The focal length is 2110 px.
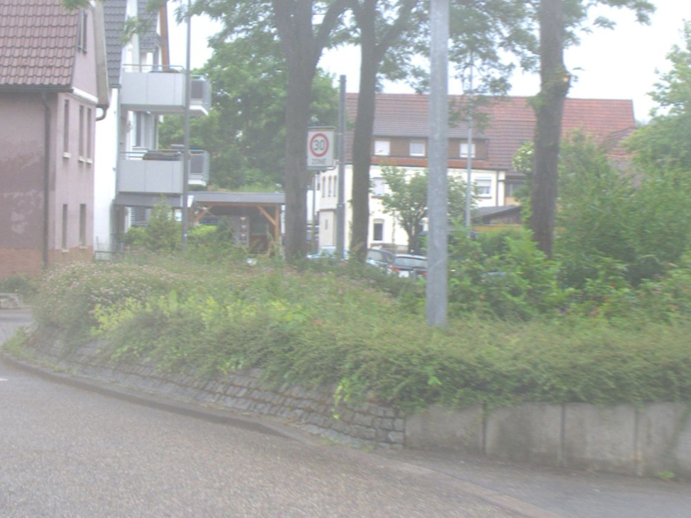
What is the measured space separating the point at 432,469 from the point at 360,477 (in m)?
0.48

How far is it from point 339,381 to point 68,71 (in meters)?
36.0

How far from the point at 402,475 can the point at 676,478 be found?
2047 millimetres

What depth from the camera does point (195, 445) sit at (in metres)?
14.4

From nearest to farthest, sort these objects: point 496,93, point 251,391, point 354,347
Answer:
point 354,347 → point 251,391 → point 496,93

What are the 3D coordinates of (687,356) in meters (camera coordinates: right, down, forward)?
(2.24, 0.64, 13.90)

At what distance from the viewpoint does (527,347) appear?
14.4 meters

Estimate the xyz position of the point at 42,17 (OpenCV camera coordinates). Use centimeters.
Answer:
(-736, -582, 5099)

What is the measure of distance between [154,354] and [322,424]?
3.52 meters

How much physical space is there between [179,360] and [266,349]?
146 centimetres

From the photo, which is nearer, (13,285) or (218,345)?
(218,345)

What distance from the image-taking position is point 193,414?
15732 mm

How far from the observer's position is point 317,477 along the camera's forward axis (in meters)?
12.2

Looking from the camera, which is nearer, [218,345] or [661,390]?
[661,390]

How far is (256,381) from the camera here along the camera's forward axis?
15357 mm

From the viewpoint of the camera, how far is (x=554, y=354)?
14.0 metres

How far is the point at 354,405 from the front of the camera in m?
14.3

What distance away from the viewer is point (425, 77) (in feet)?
89.4

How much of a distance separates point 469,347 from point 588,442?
3.91 ft

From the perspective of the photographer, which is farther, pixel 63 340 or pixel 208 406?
pixel 63 340

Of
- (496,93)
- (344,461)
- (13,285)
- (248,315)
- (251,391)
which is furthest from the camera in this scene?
(13,285)

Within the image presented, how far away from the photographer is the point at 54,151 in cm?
4989

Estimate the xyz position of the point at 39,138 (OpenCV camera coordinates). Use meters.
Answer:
(-7.27, -2.85, 49.94)
